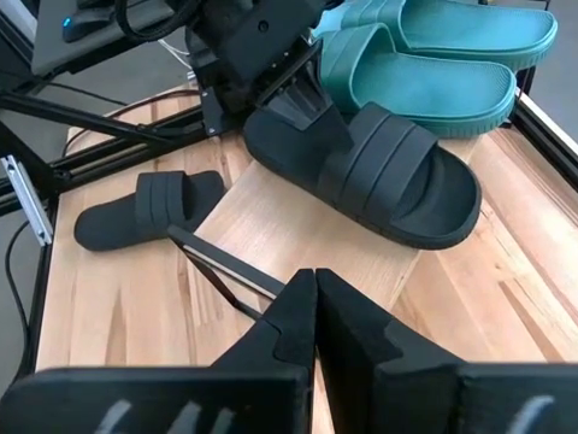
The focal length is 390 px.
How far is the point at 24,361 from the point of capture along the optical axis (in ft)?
1.695

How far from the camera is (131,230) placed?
22.05 inches

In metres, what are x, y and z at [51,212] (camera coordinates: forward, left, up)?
(0.676, 0.420, 0.008)

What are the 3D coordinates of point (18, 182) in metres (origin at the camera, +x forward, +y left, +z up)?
(0.621, 0.441, 0.056)

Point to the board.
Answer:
(248, 223)

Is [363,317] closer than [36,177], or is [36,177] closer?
[363,317]

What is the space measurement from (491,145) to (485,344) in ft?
0.904

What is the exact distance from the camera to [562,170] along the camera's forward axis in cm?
48.9

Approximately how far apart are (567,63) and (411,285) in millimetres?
1906

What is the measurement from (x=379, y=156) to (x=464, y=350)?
0.781 feet

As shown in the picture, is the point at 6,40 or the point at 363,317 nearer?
the point at 363,317

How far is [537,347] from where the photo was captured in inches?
15.45

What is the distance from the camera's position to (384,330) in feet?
0.229

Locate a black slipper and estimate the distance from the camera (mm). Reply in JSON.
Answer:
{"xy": [377, 169], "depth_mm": 301}

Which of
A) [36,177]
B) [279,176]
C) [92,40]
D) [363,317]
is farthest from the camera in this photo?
[92,40]

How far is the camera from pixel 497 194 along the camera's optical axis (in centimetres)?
49.6

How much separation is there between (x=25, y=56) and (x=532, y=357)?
3465 millimetres

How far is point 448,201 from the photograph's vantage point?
1.026ft

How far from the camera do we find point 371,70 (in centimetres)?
39.7
